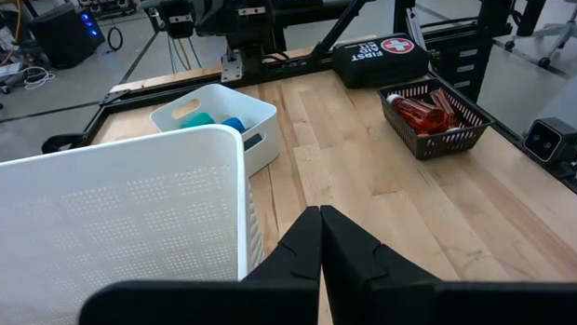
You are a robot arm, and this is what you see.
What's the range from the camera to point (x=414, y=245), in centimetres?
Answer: 34.0 centimetres
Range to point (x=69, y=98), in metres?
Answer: 3.358 metres
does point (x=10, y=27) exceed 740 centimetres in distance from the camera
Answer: no
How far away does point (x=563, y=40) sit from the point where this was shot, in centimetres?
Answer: 256.7 centimetres
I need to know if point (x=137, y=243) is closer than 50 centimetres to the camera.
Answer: yes
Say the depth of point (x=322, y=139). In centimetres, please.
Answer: 52.5 centimetres
